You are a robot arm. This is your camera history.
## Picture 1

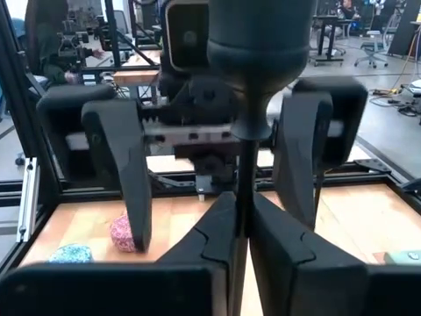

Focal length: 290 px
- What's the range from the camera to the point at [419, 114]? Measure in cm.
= 322.6
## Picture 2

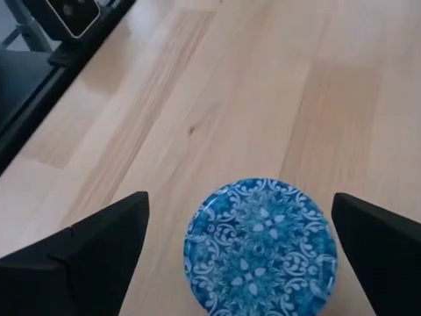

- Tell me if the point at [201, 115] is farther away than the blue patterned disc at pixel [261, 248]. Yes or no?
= Yes.
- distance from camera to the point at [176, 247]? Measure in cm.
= 15.9
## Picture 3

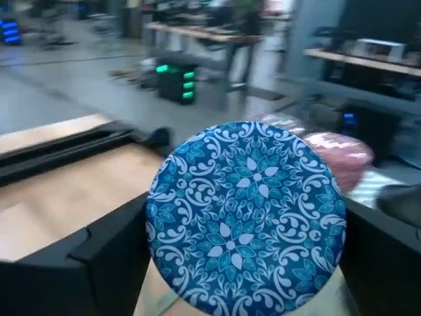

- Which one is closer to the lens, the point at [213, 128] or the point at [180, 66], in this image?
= point at [213, 128]
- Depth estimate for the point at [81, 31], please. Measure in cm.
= 528.3
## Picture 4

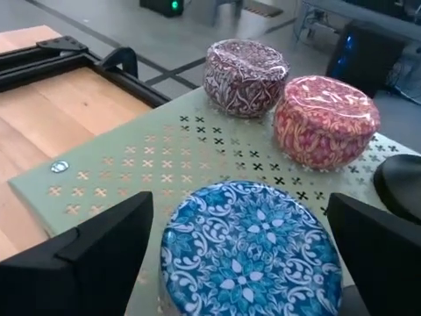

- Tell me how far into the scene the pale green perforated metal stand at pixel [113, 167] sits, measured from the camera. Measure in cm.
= 16.3
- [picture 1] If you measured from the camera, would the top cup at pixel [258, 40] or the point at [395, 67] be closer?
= top cup at pixel [258, 40]
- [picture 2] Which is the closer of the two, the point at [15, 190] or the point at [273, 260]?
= point at [273, 260]
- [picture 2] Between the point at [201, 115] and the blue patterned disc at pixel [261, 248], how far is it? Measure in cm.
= 11.3
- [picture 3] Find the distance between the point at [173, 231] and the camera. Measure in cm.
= 8.6
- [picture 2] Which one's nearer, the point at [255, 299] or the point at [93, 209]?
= point at [255, 299]
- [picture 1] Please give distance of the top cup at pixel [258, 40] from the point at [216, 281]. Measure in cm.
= 5.6
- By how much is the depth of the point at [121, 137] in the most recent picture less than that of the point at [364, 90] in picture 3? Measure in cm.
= 250.4
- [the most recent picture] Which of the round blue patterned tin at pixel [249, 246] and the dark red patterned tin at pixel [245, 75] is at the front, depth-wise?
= round blue patterned tin
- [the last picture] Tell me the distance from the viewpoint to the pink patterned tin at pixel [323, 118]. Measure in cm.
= 16.8
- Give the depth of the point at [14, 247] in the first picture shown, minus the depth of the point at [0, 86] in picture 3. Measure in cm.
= -283.0
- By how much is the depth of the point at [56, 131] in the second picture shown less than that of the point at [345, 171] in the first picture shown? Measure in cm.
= 43.8
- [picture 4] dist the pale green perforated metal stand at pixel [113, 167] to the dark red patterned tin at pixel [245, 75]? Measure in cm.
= 10.1
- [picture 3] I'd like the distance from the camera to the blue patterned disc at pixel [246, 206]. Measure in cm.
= 8.7
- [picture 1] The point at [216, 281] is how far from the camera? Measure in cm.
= 4.1
